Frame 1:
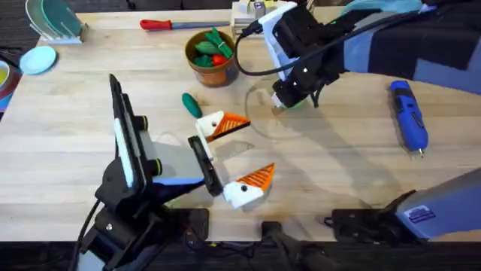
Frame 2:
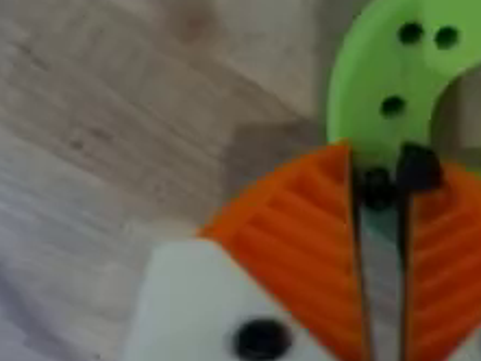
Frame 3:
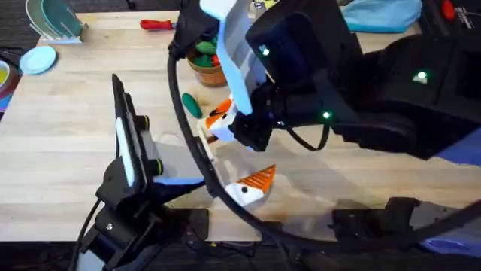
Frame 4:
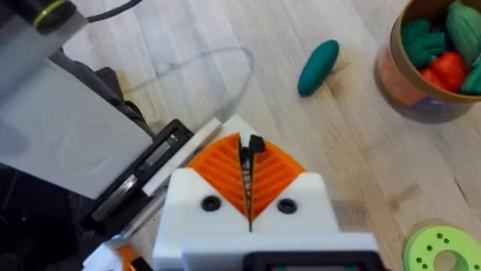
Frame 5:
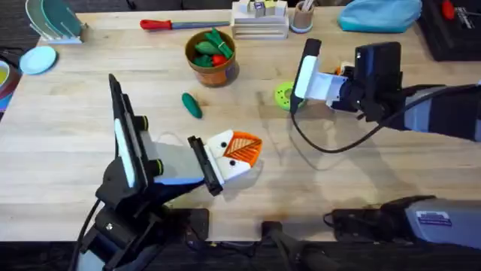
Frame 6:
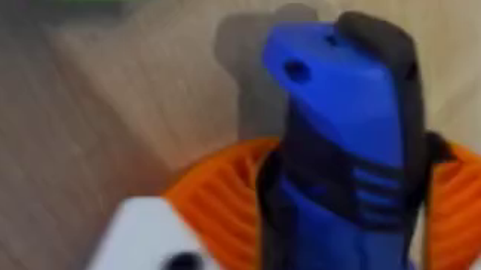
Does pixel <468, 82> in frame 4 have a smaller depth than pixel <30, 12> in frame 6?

No

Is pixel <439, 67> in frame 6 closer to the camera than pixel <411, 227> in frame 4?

Yes

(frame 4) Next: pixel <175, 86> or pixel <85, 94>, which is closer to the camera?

Pixel <85, 94>

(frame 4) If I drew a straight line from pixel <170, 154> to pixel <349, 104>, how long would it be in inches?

11 inches

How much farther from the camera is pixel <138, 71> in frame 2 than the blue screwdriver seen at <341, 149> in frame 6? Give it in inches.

2 inches

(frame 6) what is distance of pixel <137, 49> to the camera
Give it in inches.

6 inches

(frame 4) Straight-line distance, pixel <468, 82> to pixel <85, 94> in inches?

14 inches

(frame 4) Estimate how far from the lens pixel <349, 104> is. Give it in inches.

15 inches

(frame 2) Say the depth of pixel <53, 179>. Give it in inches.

9 inches

